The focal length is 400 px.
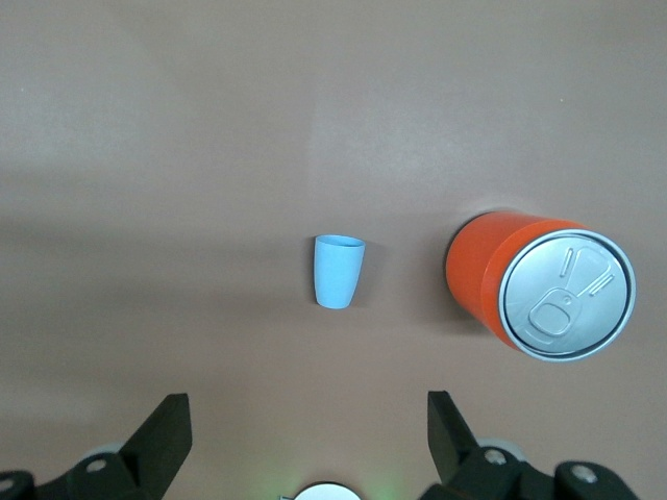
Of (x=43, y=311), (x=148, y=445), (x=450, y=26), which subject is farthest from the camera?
(x=43, y=311)

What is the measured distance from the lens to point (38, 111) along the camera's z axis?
0.64m

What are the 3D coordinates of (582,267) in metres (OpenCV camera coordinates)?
(0.290, 0.018, 0.472)

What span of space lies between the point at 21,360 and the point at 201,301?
34.5 cm

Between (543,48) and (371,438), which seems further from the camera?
(371,438)

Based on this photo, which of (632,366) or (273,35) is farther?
(632,366)

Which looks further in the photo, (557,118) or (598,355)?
(598,355)

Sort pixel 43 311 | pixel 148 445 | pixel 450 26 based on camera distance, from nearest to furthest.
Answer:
pixel 148 445
pixel 450 26
pixel 43 311

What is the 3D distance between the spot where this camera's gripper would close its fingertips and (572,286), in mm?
427

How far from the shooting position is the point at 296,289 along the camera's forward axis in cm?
68.4

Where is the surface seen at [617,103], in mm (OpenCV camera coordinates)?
(445, -234, 631)

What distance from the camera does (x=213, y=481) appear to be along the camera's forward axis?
74.4cm

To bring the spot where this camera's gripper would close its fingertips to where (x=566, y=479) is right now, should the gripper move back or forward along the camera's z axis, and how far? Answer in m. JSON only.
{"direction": "back", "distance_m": 0.070}

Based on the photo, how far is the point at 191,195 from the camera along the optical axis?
2.157ft

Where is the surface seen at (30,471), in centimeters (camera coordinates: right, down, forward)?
(-56.5, 40.7, 74.2)

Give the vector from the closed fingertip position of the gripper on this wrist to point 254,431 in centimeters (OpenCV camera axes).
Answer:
(-13.6, 26.7, 56.3)

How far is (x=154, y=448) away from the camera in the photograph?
0.400 ft

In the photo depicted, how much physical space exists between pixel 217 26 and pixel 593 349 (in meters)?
0.69

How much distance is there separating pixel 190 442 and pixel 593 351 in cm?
49.6

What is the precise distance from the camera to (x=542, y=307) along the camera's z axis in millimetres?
479

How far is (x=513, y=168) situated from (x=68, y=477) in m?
0.68

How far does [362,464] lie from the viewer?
2.418ft

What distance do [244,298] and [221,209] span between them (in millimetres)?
154

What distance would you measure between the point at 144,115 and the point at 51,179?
0.19m

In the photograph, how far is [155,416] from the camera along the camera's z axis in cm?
14.6

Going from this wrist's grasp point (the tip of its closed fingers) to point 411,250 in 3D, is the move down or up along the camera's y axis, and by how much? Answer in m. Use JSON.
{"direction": "up", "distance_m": 0.062}

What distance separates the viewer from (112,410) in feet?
2.37
